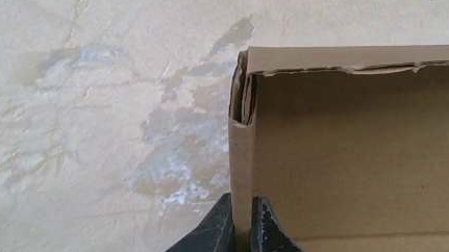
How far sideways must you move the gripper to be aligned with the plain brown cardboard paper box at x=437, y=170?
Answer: 0.081 meters to the right
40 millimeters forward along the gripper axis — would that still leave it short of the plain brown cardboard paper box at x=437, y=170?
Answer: no
